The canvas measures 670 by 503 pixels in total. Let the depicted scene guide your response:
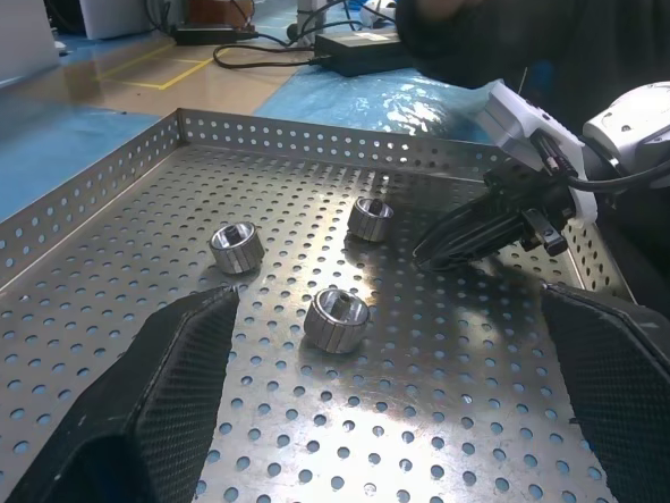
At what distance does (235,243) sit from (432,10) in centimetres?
28.4

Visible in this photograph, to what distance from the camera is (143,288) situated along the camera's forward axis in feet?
0.99

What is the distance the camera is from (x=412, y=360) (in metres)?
0.26

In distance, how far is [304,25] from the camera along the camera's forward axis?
0.87m

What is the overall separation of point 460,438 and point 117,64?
79.4 cm

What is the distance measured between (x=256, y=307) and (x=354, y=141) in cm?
24.4

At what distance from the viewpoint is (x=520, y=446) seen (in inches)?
8.38

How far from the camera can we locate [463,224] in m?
0.32

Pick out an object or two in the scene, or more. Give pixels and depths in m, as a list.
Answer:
- rollers (337,320): 0.252 m

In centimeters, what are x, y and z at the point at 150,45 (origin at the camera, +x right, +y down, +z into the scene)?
(-35.6, -39.7, 85.7)

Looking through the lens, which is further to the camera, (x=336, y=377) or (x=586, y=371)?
(x=336, y=377)

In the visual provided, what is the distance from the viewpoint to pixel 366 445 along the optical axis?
21.1cm

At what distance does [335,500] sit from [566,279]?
0.24 metres

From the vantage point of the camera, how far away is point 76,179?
1.138 ft

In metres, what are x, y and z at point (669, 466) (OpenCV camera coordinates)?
(0.048, 0.031, 0.061)

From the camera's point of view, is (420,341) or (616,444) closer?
(616,444)

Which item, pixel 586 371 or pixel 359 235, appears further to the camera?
pixel 359 235

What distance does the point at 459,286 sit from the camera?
0.32 metres
